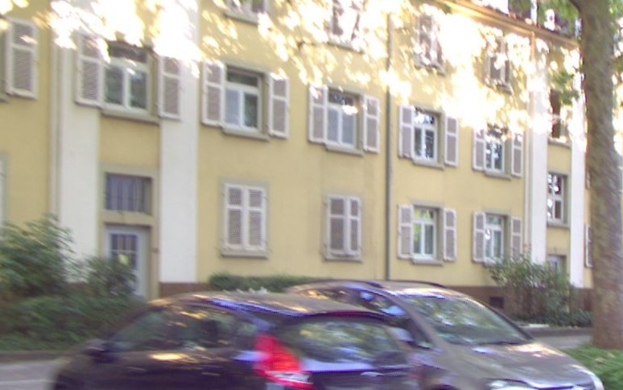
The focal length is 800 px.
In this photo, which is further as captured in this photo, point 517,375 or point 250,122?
point 250,122

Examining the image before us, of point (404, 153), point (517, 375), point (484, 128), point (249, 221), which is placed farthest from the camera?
point (484, 128)

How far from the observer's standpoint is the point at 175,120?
19338 mm

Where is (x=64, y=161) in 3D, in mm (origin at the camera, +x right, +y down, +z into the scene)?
(-5341, -677, 17559)

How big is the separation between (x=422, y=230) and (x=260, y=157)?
646 centimetres

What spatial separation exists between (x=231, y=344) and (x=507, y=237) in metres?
23.0

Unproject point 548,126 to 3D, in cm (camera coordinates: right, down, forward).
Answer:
(844, -230, 2877)

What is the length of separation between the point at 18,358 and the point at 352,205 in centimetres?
1180

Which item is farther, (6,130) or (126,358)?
(6,130)

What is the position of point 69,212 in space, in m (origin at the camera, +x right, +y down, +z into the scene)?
(-5.24, 0.37, 17.49)

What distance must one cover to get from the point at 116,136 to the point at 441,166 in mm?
10995

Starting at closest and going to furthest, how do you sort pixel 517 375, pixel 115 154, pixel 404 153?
1. pixel 517 375
2. pixel 115 154
3. pixel 404 153

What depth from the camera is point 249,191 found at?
67.9ft

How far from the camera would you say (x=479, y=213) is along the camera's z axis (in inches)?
1033

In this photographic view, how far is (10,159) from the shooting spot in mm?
16933

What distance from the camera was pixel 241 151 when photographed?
20.6 metres

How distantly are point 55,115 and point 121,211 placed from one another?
2.42m

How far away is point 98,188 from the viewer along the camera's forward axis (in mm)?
21397

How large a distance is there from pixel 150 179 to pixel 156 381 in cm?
1333

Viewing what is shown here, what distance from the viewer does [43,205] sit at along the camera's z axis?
17278 millimetres

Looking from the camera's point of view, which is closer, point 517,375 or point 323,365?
point 323,365

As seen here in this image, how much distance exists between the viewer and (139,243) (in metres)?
18.8

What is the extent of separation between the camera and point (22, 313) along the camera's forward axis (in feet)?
43.9
